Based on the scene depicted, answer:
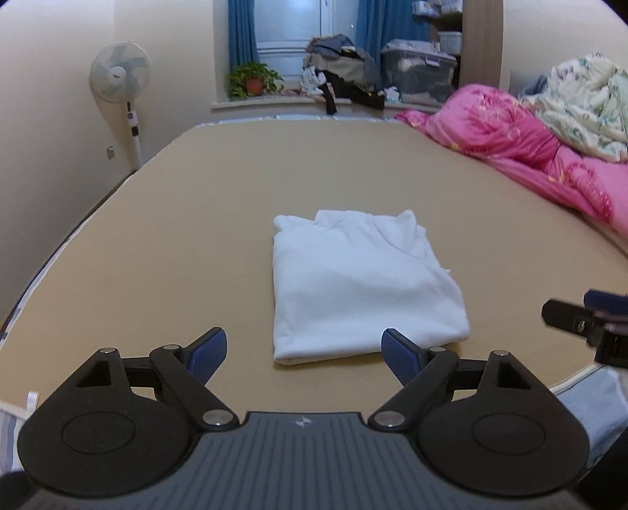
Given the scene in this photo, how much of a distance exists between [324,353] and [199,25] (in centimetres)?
220.7

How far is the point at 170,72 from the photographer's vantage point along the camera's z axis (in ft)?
5.217

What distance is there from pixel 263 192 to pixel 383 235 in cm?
33.2

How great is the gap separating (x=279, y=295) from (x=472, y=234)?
16.57 inches

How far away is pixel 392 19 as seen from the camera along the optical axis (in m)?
1.908

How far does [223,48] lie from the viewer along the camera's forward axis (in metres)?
1.797

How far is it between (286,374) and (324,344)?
0.166 ft

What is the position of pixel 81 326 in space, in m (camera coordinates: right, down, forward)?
(-0.318, 0.091, 0.318)

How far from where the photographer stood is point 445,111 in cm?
113.6

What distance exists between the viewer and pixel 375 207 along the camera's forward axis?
23.61 inches

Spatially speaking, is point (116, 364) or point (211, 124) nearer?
point (116, 364)

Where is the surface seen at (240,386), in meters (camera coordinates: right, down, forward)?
(-0.068, 0.126, 0.275)

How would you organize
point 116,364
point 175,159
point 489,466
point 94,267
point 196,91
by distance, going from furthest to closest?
1. point 196,91
2. point 175,159
3. point 94,267
4. point 116,364
5. point 489,466

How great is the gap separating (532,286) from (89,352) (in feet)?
2.229

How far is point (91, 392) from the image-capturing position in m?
0.058

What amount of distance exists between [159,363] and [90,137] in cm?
208.9

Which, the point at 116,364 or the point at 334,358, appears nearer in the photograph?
the point at 116,364

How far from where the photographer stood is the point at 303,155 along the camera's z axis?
35.16 inches

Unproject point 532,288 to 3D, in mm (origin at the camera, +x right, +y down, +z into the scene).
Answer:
(384, 44, 395)

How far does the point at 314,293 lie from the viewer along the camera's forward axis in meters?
0.335

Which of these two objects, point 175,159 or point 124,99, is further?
point 124,99

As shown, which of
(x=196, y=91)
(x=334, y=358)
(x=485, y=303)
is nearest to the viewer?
(x=334, y=358)

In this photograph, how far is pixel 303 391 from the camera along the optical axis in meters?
0.272
